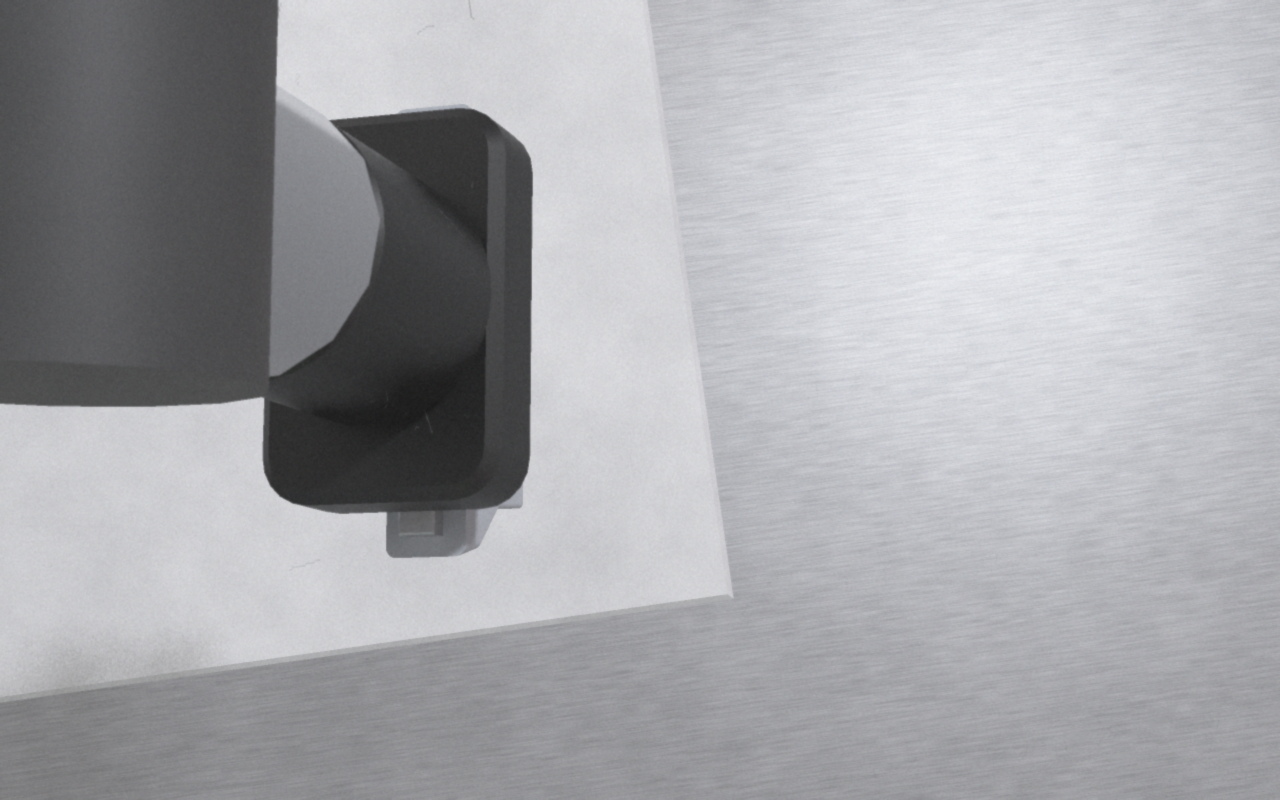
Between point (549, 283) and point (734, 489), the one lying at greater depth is point (734, 489).
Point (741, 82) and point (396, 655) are 2 feet apart.
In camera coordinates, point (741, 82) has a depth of 6 feet.
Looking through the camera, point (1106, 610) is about 5 feet away.
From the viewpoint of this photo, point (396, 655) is 5 feet away.
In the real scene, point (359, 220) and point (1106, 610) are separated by 4 feet, point to point.
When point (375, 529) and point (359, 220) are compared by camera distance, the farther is point (375, 529).
